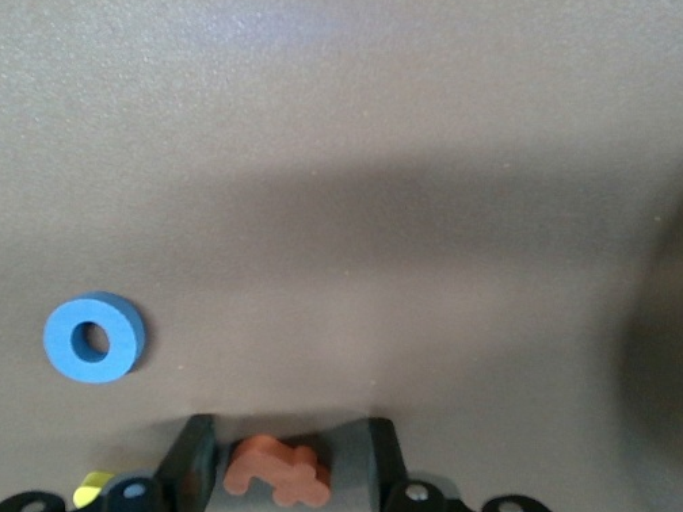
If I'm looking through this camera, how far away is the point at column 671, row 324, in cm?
14.8 cm
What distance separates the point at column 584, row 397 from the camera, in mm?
153 mm
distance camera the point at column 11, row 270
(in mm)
141 mm
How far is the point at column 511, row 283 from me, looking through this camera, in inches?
5.7 in
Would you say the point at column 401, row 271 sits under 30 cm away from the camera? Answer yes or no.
Yes
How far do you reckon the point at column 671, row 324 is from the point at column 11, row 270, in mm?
184 mm
